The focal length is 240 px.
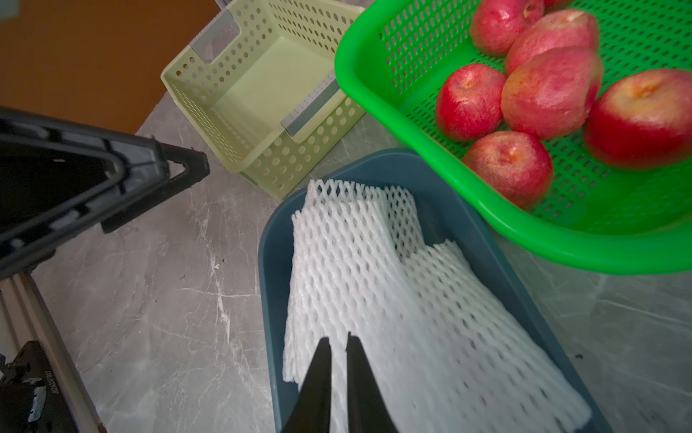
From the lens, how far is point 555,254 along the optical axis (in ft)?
0.368

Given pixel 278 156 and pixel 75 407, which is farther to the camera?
pixel 75 407

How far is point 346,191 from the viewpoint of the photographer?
20.2cm

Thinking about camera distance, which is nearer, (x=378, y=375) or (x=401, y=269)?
(x=378, y=375)

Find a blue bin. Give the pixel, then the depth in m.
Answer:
(269, 262), 0.207 m

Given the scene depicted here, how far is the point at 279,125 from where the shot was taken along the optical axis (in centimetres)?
23.2

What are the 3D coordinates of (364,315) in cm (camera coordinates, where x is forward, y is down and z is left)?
(14.8, 5.9, -1.6)

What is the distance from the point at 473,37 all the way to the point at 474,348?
0.290 m

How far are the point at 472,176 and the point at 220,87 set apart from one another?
0.457 meters

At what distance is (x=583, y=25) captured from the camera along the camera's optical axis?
189mm

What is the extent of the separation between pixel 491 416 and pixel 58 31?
0.777m

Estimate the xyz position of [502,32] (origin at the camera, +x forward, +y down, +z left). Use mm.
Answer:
(234, -161, -159)

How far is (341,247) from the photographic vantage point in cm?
16.9

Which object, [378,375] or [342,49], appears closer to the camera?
[378,375]

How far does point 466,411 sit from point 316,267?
107 mm

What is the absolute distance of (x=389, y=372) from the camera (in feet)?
0.430

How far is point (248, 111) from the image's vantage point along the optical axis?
0.401 metres

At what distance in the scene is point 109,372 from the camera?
0.978 feet
